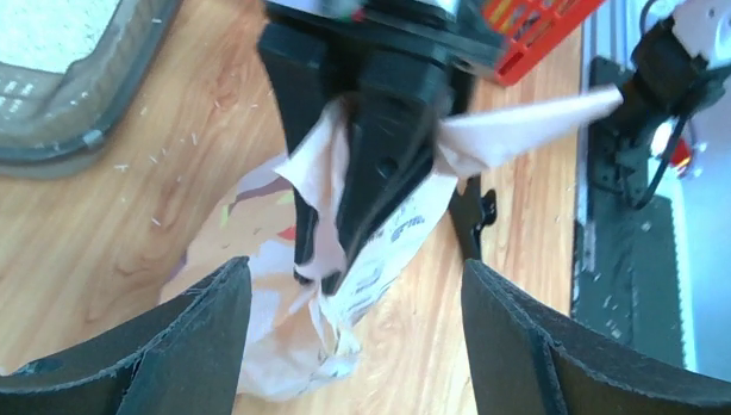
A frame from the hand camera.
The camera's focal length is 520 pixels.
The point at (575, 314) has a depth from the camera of 47.3 centimetres.
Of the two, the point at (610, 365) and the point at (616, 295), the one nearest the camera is the point at (610, 365).
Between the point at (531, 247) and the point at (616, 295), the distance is 9.3 centimetres.
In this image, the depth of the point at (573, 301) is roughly 47.9 centimetres.
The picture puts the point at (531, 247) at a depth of 49.5 centimetres.
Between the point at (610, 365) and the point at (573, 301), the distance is 43.5 centimetres.
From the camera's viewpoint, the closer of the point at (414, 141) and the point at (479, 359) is the point at (479, 359).
